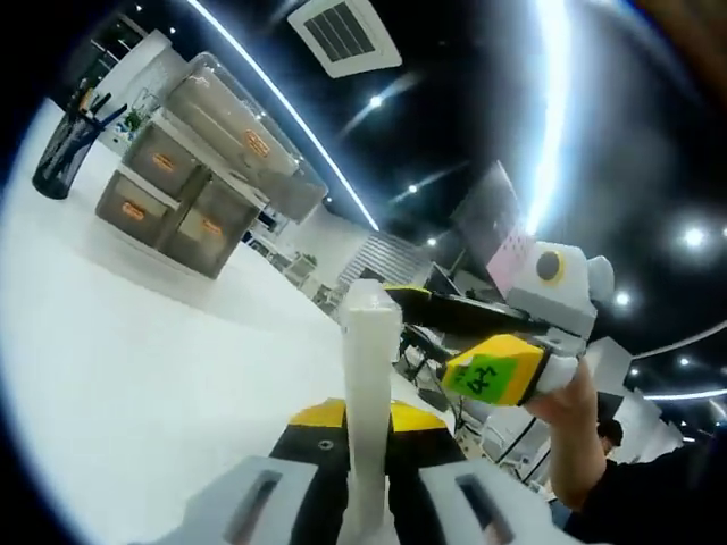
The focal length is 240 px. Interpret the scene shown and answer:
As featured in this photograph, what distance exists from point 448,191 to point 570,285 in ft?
11.277

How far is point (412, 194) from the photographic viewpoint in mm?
3739

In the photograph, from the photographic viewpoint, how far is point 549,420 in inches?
5.82

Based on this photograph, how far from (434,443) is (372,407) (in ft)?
0.088

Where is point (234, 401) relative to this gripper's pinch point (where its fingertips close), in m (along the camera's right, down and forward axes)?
(-0.097, 0.034, 0.019)

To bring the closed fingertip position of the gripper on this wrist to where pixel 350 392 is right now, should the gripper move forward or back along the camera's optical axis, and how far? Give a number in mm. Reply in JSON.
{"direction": "back", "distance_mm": 56}

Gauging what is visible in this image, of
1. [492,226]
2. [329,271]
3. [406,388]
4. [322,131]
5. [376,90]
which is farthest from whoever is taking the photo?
[329,271]

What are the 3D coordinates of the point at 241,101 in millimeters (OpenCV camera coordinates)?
(-115, -168, 143)

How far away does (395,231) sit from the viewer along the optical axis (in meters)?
5.385

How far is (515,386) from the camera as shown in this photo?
0.077 metres

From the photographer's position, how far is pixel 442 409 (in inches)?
21.88

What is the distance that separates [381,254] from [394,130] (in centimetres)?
321.2

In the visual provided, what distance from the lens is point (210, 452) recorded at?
8.6 centimetres

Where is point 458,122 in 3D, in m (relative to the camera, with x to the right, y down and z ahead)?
(0.925, -1.710, 1.904)

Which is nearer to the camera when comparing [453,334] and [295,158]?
[453,334]

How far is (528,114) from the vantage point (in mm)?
1285

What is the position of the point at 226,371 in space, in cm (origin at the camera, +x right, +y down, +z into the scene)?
(-12.0, 7.1, 16.9)

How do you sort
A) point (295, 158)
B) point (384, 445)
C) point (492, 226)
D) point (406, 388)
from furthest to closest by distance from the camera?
point (492, 226) > point (406, 388) > point (295, 158) > point (384, 445)

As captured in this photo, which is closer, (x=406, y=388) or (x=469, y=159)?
(x=406, y=388)

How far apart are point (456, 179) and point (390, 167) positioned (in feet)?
3.623

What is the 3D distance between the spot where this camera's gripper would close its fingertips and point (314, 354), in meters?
0.269

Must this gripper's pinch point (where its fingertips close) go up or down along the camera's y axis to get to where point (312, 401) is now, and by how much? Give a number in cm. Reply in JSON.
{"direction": "down", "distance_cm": 6.9}

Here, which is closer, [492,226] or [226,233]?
[226,233]

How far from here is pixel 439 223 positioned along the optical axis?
4.016 meters

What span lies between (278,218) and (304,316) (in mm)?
5438

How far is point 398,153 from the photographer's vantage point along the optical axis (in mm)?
2990

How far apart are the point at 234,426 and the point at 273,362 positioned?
130 mm
